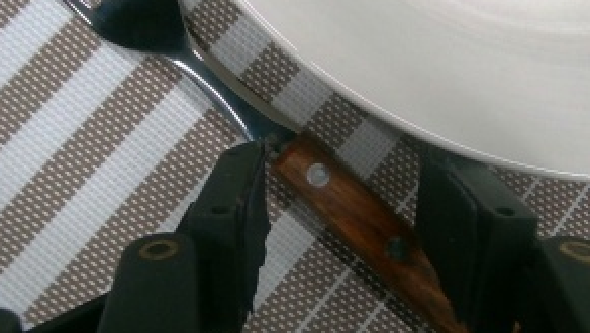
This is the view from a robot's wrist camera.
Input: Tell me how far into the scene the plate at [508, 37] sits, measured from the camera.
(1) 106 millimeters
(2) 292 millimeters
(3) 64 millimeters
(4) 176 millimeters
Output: (1) 106 millimeters
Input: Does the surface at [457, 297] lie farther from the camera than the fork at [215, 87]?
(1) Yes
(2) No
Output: (2) No
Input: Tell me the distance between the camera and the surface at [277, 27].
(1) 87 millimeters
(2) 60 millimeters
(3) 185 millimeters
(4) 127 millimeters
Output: (1) 87 millimeters
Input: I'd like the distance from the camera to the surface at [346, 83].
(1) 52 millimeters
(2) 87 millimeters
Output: (2) 87 millimeters
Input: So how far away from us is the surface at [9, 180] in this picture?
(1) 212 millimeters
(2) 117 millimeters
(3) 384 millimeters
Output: (2) 117 millimeters
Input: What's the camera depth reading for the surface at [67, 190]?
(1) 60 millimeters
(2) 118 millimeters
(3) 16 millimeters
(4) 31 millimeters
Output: (2) 118 millimeters
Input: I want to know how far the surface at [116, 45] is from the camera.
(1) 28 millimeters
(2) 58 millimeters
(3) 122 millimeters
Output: (3) 122 millimeters
